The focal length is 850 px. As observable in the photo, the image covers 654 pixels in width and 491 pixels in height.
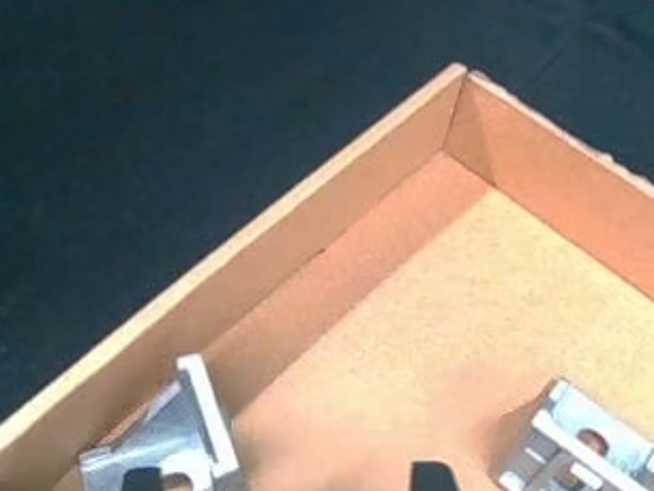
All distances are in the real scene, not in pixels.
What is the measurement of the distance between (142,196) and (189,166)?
22mm

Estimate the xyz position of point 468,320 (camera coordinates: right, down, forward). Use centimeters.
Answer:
(4.4, 2.4, 28.0)

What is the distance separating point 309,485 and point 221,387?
3.9cm

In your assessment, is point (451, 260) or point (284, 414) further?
point (451, 260)

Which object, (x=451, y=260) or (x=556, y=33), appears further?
(x=556, y=33)

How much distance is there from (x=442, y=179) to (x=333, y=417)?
101 mm

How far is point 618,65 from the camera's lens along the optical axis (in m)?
0.355

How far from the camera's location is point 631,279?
0.294 m

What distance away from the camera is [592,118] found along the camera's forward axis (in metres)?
0.339

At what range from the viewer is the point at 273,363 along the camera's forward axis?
26.2 centimetres

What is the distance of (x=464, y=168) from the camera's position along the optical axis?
315 mm

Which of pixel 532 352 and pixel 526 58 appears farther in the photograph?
pixel 526 58

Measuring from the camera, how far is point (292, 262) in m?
0.273

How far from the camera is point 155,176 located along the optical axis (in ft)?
0.980

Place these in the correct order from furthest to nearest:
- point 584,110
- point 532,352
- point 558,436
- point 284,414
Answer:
point 584,110, point 532,352, point 284,414, point 558,436

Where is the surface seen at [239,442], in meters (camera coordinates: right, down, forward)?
(-0.026, 0.058, 0.247)

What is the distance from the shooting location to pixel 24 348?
0.839 feet

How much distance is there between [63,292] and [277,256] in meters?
0.072

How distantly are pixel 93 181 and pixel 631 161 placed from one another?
0.653 ft

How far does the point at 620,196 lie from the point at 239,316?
0.411 ft

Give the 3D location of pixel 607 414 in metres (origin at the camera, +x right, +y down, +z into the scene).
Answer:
(0.082, 0.050, 0.262)

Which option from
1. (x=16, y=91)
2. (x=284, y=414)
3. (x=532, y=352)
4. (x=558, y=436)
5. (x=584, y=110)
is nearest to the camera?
(x=558, y=436)

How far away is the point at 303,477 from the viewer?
24.4 cm
